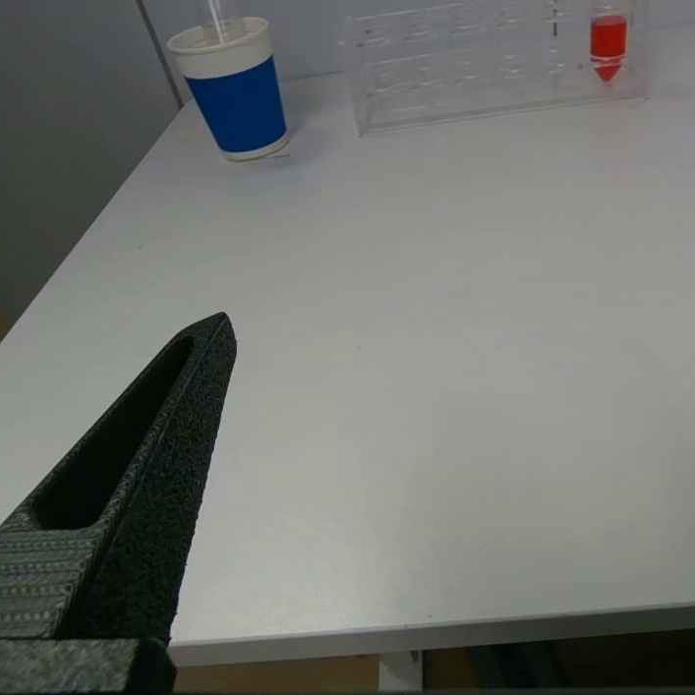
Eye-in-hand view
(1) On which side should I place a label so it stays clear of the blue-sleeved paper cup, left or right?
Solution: right
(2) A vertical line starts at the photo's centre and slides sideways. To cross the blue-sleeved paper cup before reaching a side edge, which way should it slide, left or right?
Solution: left
